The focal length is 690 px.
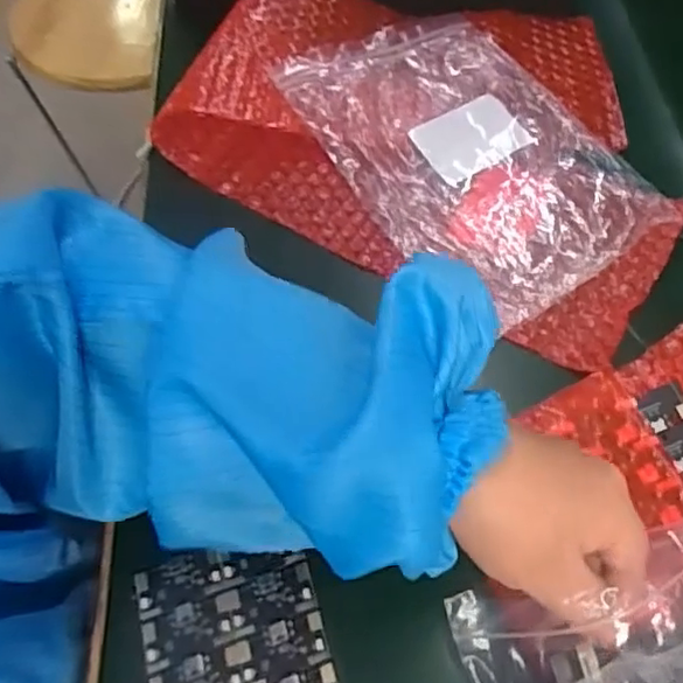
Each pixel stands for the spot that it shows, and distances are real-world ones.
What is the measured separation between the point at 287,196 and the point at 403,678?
28.3 cm

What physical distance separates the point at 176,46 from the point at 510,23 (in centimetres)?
25.7

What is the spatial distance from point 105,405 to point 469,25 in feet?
1.265

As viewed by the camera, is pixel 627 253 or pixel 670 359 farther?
pixel 627 253

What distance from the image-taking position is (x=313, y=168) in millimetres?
455

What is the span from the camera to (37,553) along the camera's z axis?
1.002 ft

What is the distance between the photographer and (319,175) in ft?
1.485

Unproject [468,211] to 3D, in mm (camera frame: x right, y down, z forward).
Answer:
(80, -81, 418)

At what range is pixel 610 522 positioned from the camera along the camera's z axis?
0.814ft

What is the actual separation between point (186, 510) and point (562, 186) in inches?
11.35

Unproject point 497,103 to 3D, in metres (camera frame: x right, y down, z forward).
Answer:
(0.108, -0.164, 0.455)

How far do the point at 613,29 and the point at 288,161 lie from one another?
28.0 cm

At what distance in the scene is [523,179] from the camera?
421 millimetres

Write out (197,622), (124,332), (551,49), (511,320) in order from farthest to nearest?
(551,49) → (511,320) → (197,622) → (124,332)

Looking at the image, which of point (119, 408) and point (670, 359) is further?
point (670, 359)

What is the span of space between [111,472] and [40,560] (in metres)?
0.056

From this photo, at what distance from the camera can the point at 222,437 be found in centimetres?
24.8

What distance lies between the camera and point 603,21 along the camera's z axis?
50.0 centimetres

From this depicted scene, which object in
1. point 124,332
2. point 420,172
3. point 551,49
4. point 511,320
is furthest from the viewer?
point 551,49

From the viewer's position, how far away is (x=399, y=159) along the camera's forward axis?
447 millimetres

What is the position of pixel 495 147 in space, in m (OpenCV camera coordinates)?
(0.102, -0.129, 0.440)

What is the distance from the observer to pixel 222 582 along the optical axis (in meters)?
0.345
